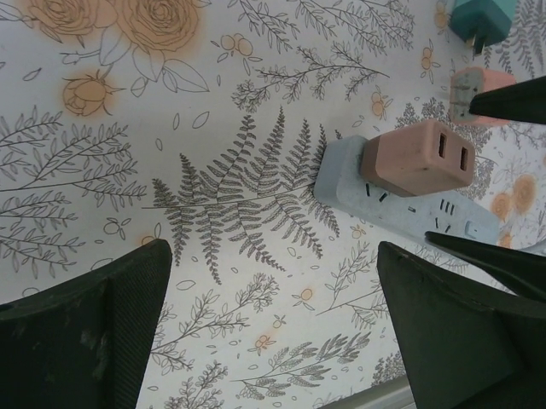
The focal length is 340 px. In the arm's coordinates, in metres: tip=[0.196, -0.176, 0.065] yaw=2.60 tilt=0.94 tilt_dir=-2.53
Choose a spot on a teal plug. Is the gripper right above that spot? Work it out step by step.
Teal plug: at (482, 21)
Where the gripper would land: (228, 233)
Offset right in the image ≈ 0.190 m
Offset up in the image ≈ 0.152 m
Image right, in the arm's axes = (cos(yaw), sin(yaw)) = (cos(2.60), sin(2.60)) = (-0.857, 0.516)
Image up, in the arm's axes = (-sin(yaw), cos(yaw)) = (-0.516, -0.857)
Move = offset right * image right + offset up * image up = 0.190 * (-0.857, 0.516) + 0.152 * (-0.516, -0.857) = (-0.241, -0.032) m
Target = tip + move = (0.196, -0.176) + (-0.241, -0.032) = (-0.045, -0.208) m
Length of the move = sqrt((-0.241)^2 + (-0.032)^2) = 0.243 m
Lined up (within 0.02 m)? 0.243 >= 0.02, so no
